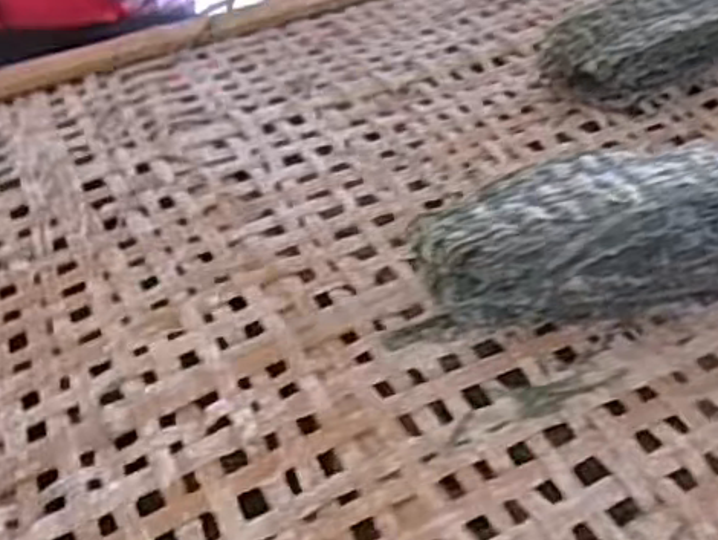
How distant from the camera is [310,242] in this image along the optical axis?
0.515 m

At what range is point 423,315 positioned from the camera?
18.27 inches

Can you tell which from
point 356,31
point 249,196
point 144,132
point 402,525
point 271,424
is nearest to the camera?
point 402,525

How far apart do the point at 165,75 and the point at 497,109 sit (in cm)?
24.4

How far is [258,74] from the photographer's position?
680mm

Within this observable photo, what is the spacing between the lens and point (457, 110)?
24.16 inches

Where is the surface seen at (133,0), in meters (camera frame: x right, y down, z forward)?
(-0.201, -0.242, 0.873)

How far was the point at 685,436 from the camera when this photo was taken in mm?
398

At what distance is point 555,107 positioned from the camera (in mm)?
606

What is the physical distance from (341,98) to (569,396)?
295 millimetres

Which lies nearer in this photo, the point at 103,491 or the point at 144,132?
the point at 103,491

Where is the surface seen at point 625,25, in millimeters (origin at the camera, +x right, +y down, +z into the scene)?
(167, -153, 580)

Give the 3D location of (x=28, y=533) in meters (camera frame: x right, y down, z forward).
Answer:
(-0.130, 0.104, 0.403)

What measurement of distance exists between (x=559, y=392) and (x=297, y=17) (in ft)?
1.430

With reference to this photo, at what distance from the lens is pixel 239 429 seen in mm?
425

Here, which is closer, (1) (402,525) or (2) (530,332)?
(1) (402,525)

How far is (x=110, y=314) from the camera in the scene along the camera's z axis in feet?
1.616

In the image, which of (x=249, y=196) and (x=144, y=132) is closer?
(x=249, y=196)

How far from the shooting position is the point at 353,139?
0.592 meters

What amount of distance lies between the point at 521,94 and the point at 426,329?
233 mm

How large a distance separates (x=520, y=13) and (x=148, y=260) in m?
0.362

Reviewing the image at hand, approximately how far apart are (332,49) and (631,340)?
35.4 cm

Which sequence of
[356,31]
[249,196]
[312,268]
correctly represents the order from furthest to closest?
[356,31], [249,196], [312,268]
